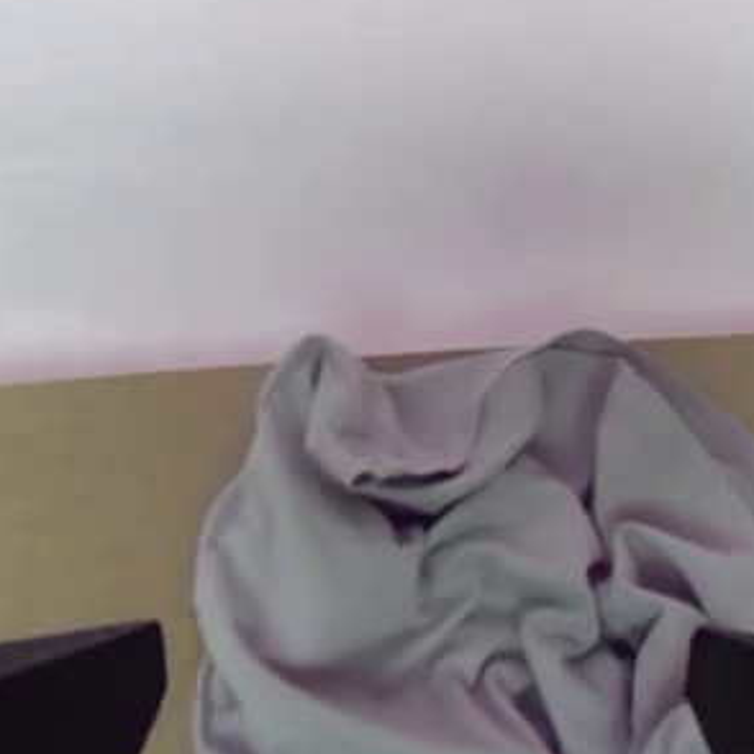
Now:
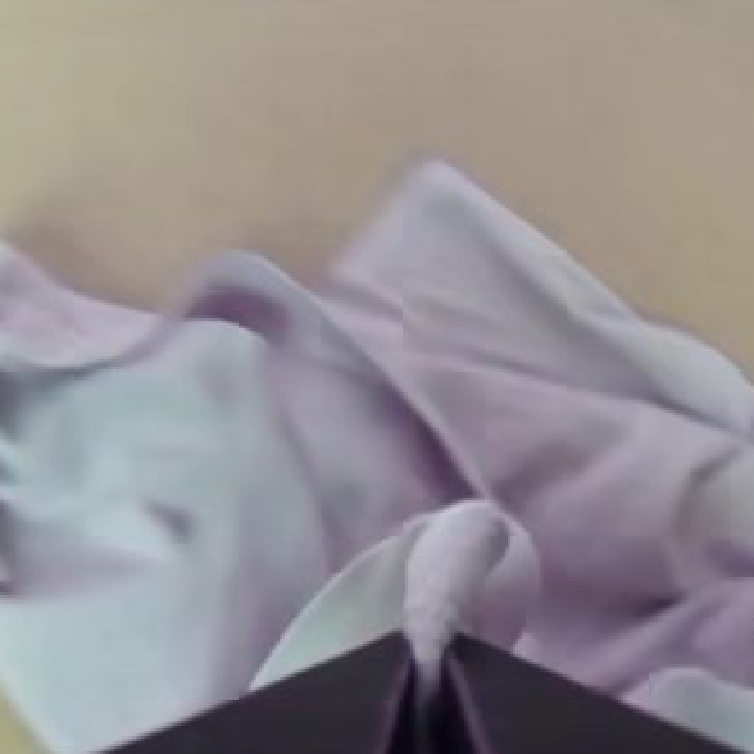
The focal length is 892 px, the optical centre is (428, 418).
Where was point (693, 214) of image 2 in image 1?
out of view
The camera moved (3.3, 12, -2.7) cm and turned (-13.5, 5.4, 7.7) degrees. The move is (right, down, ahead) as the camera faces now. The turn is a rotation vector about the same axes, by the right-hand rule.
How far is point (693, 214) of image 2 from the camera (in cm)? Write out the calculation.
In image 1: out of view, so can't triangulate
Estimated depth ≈ 43.3 cm
